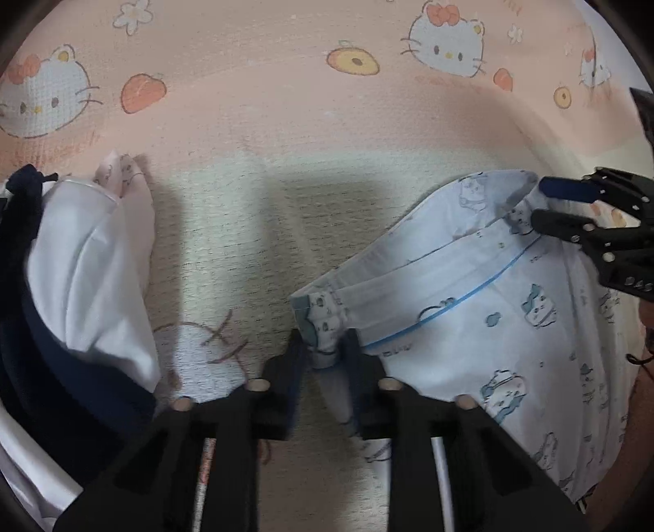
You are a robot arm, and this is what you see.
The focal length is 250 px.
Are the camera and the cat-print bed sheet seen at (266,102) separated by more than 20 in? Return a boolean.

False

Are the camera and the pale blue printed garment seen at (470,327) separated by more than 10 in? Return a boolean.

False

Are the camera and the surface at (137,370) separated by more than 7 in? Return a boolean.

False

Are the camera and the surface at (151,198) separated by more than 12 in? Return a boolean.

False

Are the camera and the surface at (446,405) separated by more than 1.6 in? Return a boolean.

True

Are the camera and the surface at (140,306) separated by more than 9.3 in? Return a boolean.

False

